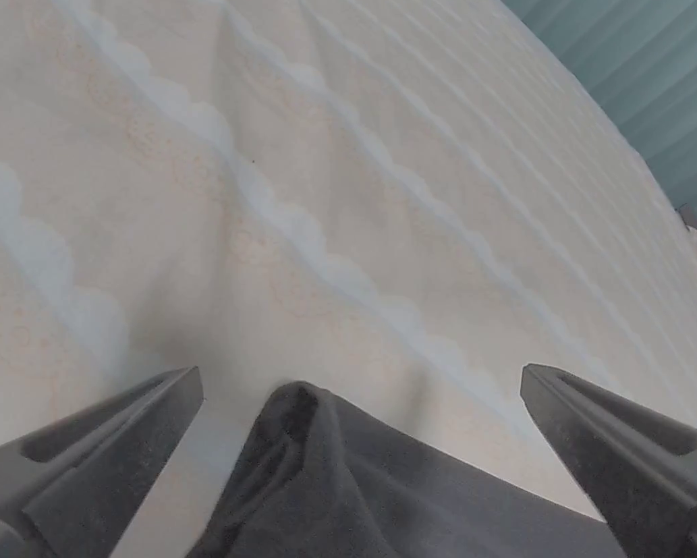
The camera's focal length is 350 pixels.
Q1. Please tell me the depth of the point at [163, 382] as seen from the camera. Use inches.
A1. 3.3 in

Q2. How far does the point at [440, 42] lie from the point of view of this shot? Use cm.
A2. 31.2 cm

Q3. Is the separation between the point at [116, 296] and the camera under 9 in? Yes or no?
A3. yes

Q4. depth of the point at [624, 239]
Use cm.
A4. 39.2 cm

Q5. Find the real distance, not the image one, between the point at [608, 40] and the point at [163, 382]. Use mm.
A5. 1579 mm

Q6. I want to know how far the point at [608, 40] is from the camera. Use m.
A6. 0.907 m

